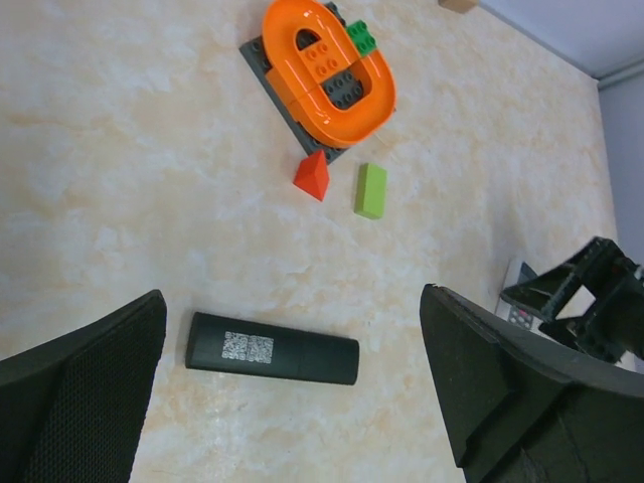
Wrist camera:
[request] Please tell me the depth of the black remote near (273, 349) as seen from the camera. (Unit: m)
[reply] Around 0.333m.
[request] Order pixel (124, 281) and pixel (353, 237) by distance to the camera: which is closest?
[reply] Pixel (124, 281), it seems.
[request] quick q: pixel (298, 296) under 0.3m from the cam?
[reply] No.
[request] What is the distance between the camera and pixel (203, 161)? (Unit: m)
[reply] The depth is 0.339m.
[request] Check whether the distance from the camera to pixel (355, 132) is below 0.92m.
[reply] Yes.
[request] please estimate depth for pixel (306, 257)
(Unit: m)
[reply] Roughly 0.382m.
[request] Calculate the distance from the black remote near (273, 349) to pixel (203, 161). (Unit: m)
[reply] My estimate is 0.157m.
